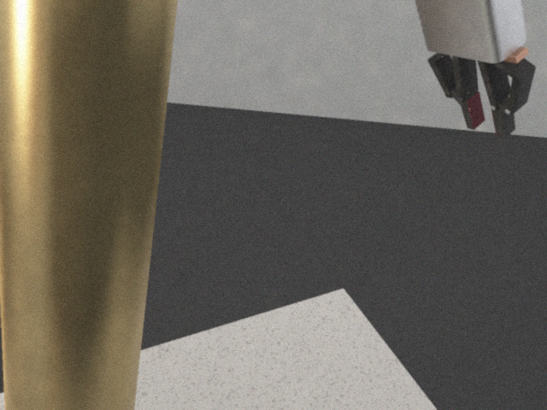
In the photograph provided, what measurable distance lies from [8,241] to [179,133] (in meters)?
2.69

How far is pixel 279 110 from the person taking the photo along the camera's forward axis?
3.15 meters

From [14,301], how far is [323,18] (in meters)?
2.72

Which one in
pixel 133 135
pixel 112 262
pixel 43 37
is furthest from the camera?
pixel 112 262

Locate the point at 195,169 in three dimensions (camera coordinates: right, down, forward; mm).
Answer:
(-348, -158, 2682)

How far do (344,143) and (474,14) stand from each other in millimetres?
2461

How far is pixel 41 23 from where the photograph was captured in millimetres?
235

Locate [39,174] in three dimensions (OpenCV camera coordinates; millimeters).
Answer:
(-104, -13, 267)

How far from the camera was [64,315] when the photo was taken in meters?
0.30

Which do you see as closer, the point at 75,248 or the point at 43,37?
the point at 43,37

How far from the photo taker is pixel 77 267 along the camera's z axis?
0.958ft

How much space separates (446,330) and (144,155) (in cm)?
183.1

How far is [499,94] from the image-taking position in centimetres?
52.0

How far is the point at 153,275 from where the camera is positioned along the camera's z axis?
211.6cm

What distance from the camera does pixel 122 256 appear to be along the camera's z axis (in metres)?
0.30

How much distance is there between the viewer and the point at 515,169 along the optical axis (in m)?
2.77

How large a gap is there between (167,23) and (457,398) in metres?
1.71

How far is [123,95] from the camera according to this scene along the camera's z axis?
257mm

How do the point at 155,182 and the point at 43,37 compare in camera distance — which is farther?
the point at 155,182

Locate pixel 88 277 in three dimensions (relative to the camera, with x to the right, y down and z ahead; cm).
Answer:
(-9.1, 3.6, 29.7)

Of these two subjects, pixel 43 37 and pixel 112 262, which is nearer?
pixel 43 37

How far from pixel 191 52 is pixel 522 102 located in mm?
2677

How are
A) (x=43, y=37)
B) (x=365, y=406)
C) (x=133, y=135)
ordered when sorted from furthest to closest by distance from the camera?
(x=365, y=406) > (x=133, y=135) > (x=43, y=37)
